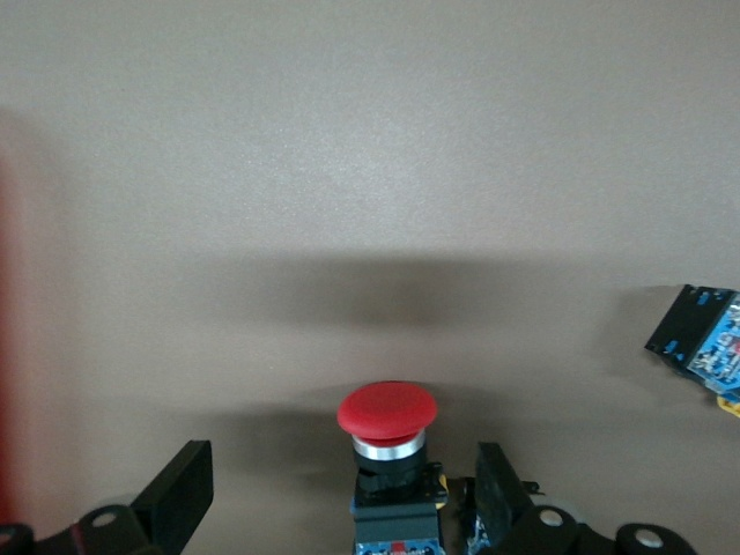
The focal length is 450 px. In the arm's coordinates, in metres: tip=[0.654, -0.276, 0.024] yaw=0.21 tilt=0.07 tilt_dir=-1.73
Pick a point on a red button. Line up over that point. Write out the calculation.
Red button: at (384, 413)
Spot straight below the gripper: (346, 445)
Error right in the picture ≈ 0.014 m
Error up in the picture ≈ 0.012 m
Picture right, in the arm's axes = (cos(yaw), sin(yaw)) = (cos(0.21), sin(0.21)) = (0.978, 0.208)
Picture up, in the arm's axes = (-sin(yaw), cos(yaw)) = (-0.208, 0.978)
Move = error right × picture right + error up × picture up = 0.014 × (0.978, 0.208) + 0.012 × (-0.208, 0.978) = (0.011, 0.015) m
New position = tip + move = (0.654, -0.276) + (0.011, 0.015) = (0.665, -0.261) m
Distance to move = √(0.011² + 0.015²) = 0.019 m
Lined up to begin with (within 0.02 m)? 0.019 < 0.02, so yes
